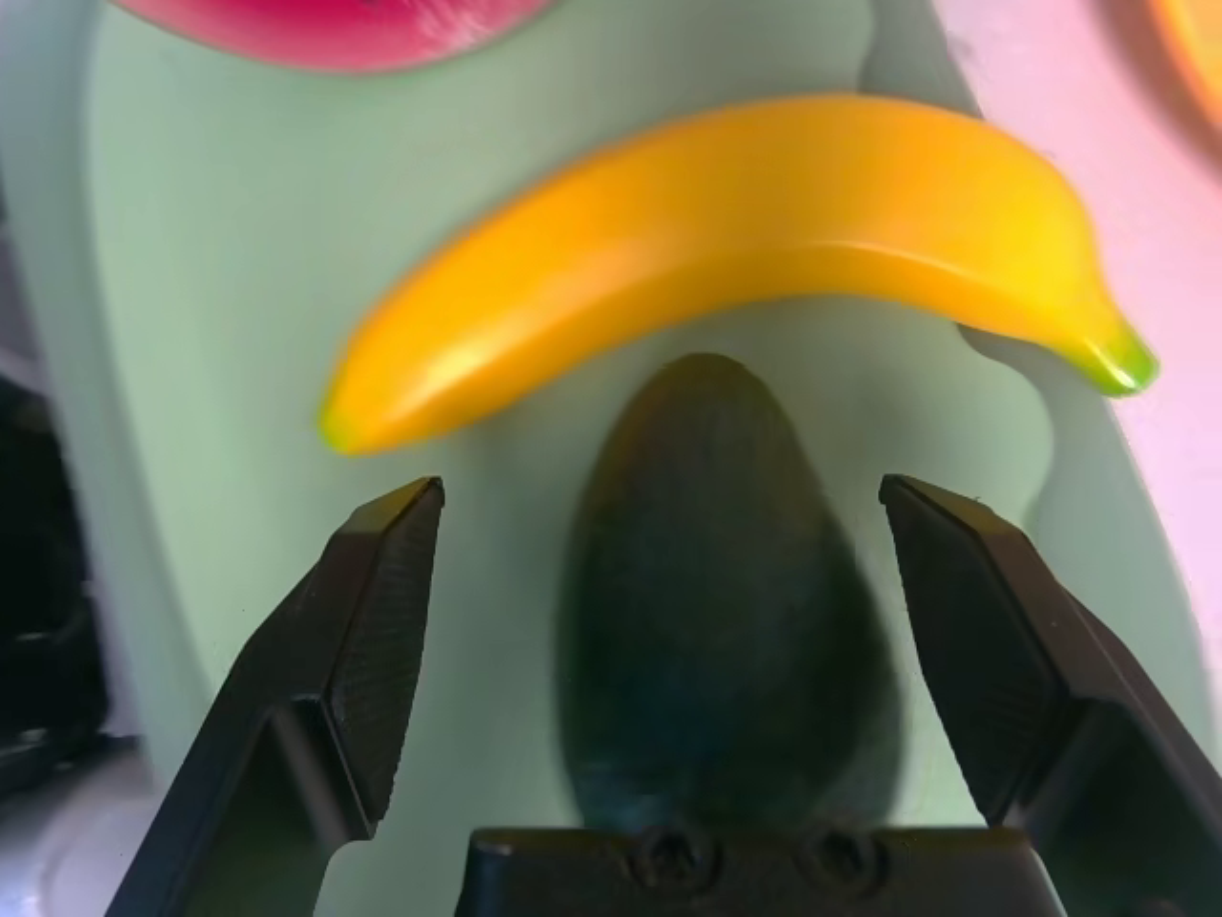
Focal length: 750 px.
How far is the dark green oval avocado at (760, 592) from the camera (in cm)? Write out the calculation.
True span ≈ 6.3 cm
Opposite edges: (560, 592), (871, 592)
Span in the image = 871 - 560 = 311 px
Distance from the camera = focal length · true span / span in the image = 750 · 6.3 / 311 = 15.2 cm
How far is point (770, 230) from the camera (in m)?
0.137
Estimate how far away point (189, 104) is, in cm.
17.1
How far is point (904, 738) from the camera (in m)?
0.143
